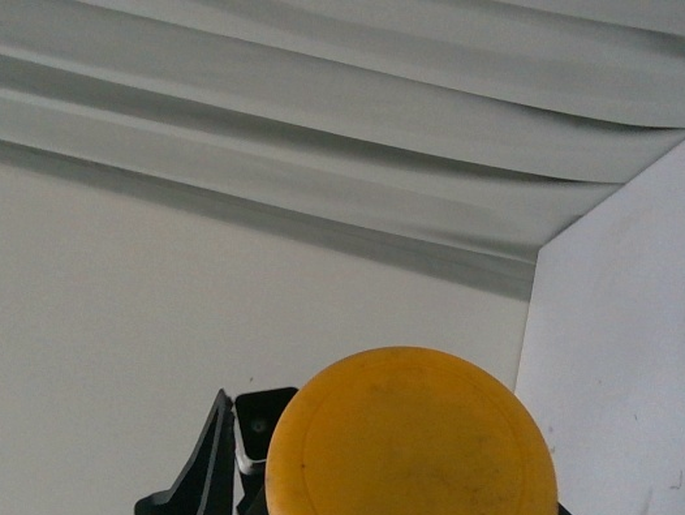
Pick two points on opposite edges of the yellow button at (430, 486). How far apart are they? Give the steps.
Real size ≈ 3.7 cm
Edges: (266, 486), (555, 486)
Size in pixels = 555 − 266 = 289 px
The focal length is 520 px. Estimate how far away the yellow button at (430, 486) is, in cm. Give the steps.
Distance = focal length × real size / size in pixels = 520 × 3.7 / 289 = 6.7 cm
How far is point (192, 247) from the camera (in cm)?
81.7
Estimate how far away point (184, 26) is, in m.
0.47
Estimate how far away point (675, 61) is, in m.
0.42
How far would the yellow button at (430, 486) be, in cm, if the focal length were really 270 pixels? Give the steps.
Distance = focal length × real size / size in pixels = 270 × 3.7 / 289 = 3.5 cm
